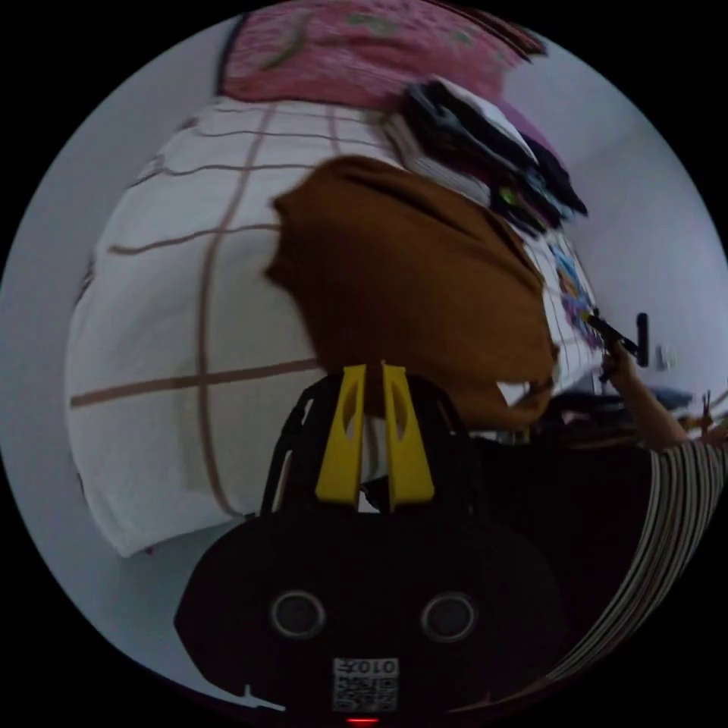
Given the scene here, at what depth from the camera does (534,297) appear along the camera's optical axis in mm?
432

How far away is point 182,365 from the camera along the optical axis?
183 mm

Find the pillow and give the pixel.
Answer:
(356, 45)

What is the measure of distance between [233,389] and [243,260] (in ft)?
0.527

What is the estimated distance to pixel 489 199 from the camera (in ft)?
1.504

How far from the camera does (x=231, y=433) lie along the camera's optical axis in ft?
0.668

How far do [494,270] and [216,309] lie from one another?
19.61 inches

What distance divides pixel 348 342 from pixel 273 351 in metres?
0.089

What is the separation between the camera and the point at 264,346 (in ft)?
0.746

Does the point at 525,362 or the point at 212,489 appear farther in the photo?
the point at 525,362

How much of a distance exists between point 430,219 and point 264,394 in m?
0.405

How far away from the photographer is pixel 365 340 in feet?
0.850

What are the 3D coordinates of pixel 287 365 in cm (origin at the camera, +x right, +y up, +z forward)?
(-9.0, 0.8, 23.5)

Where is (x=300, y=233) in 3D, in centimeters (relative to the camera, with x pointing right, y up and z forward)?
(-8.8, 18.9, 24.6)

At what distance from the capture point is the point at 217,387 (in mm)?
203

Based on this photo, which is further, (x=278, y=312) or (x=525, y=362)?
(x=525, y=362)

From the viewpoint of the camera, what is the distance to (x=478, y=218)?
38.8cm
